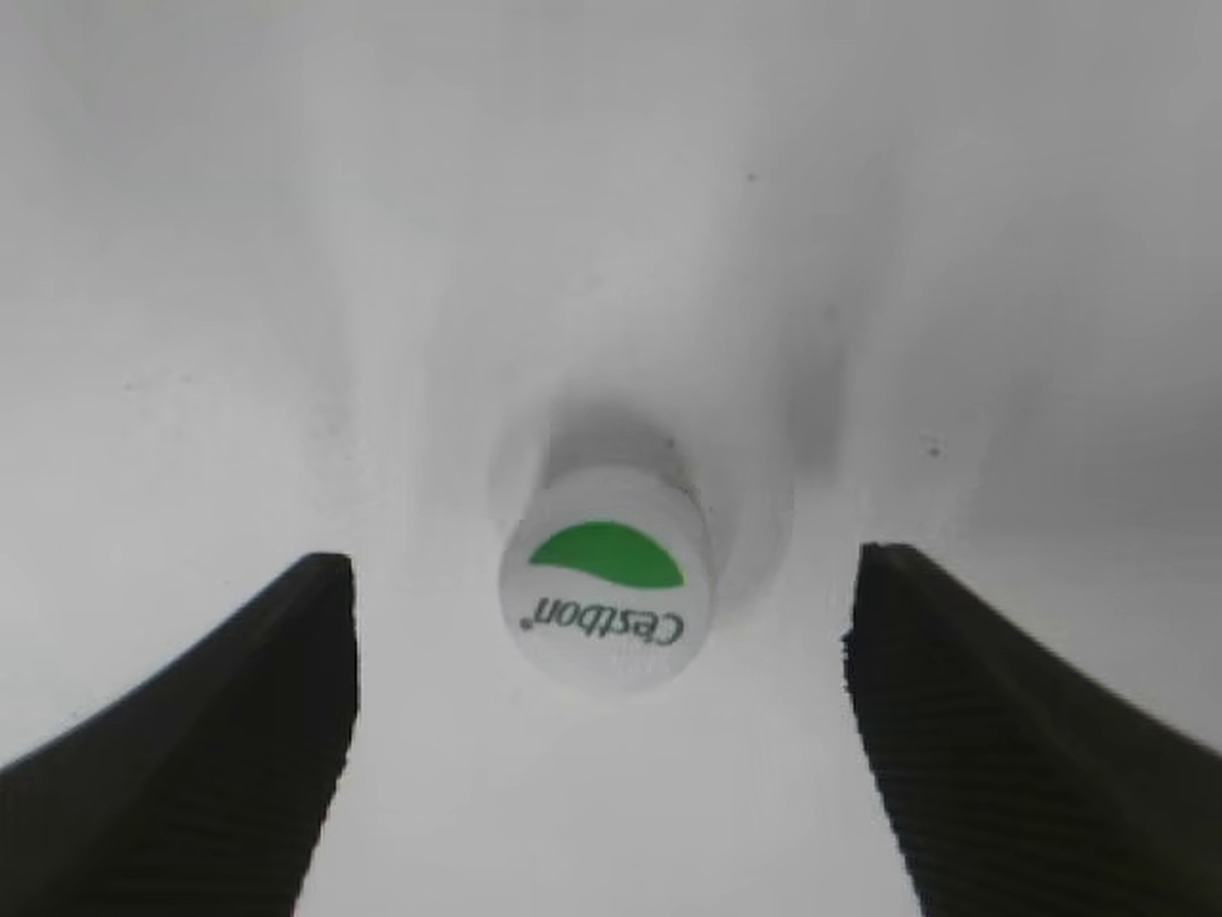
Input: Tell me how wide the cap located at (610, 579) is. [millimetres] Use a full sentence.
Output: Measured across, the cap located at (610, 579) comes to 29 mm.
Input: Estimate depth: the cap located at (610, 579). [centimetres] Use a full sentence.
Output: Relative to the camera, the cap located at (610, 579) sits at a depth of 12.7 cm.
